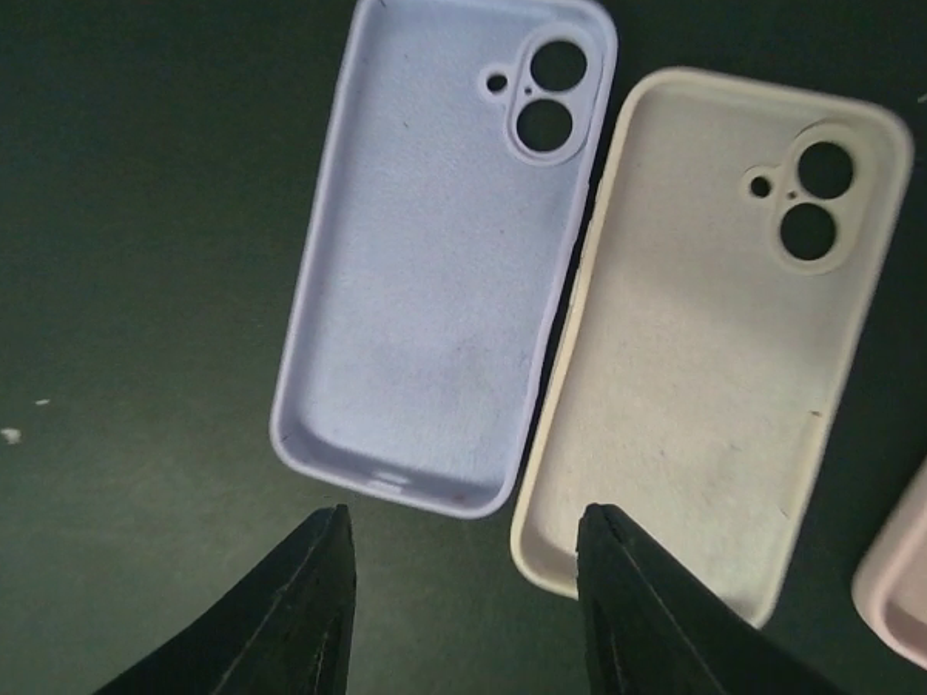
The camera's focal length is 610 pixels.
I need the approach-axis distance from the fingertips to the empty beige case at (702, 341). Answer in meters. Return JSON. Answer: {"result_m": 0.083}
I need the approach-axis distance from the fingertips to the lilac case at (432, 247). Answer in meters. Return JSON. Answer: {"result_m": 0.103}
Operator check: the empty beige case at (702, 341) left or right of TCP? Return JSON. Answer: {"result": "right"}
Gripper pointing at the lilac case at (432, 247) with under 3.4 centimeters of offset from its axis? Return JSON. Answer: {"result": true}
